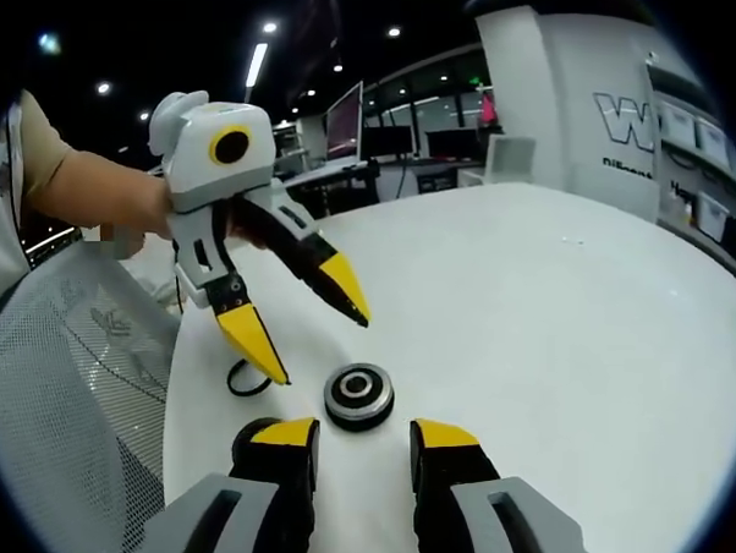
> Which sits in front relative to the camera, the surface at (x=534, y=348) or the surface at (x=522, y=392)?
the surface at (x=522, y=392)
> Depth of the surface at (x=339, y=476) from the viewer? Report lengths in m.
0.107 m
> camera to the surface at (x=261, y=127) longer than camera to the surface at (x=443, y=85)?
nope
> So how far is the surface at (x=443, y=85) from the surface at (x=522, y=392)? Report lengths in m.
3.889 m
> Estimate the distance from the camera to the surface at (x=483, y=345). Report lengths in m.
0.181 m
